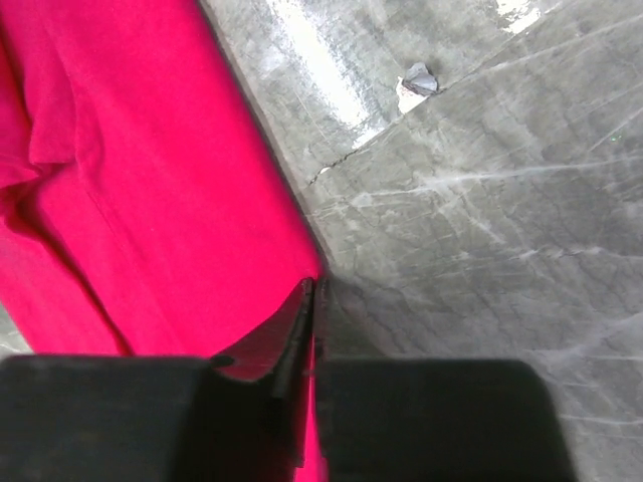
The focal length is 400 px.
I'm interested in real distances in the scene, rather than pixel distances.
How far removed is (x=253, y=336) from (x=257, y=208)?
0.067 m

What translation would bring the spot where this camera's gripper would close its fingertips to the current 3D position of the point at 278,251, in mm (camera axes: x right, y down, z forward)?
(-14, -14, 2)

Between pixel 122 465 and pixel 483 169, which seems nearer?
pixel 122 465

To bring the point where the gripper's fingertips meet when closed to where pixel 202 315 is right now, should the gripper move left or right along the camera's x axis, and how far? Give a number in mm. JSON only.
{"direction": "left", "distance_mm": 55}

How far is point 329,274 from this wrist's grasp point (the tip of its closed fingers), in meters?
0.007

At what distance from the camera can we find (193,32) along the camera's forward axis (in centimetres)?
13.0

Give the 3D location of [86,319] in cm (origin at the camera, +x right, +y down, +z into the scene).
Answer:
(-14.2, 4.7, 23.0)

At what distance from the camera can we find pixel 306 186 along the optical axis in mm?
139

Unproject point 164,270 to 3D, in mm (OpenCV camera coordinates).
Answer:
(-78, 15, 185)

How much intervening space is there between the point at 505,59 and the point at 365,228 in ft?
0.211

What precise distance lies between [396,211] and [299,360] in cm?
6.8

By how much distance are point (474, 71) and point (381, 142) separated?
0.032m

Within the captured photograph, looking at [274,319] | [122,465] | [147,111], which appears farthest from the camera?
[147,111]

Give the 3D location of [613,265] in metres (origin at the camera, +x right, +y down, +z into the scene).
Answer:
(0.078, 0.007, 0.107)

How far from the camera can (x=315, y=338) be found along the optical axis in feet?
0.293

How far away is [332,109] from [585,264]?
0.087 metres

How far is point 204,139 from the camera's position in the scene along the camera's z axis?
0.476 feet

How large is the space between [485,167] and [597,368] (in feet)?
0.234

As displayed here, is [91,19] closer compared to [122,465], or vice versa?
[122,465]

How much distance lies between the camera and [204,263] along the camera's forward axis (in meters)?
0.172

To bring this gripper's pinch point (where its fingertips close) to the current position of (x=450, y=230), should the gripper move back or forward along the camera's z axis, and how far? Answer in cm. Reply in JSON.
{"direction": "back", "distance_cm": 2.6}

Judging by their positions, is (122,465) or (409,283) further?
(409,283)

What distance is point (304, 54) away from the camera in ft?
0.398

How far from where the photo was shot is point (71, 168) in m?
0.184

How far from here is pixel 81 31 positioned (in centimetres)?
15.0

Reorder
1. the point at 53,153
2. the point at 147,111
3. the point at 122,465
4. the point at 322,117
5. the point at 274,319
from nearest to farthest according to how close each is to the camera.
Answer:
the point at 122,465
the point at 274,319
the point at 322,117
the point at 147,111
the point at 53,153

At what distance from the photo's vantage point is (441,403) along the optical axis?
0.103 feet
